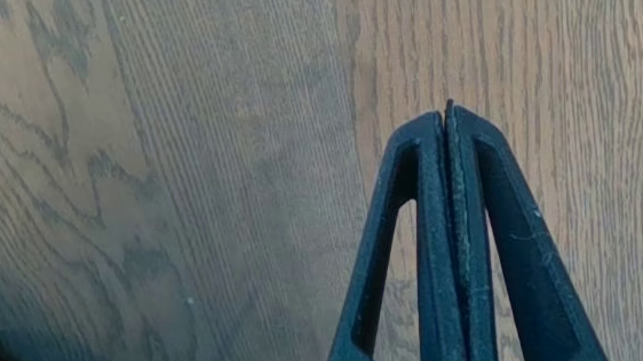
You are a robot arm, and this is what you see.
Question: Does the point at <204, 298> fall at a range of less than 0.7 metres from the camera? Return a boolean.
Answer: True

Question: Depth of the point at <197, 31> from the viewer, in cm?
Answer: I'd estimate 42.1 centimetres.

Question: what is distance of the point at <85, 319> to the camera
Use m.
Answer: Approximately 0.527 metres.

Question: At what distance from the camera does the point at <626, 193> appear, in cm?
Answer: Somewhere near 44.4 centimetres.

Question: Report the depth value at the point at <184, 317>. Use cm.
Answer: I'd say 51.8 centimetres.

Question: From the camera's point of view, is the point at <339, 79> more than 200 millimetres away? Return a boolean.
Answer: True

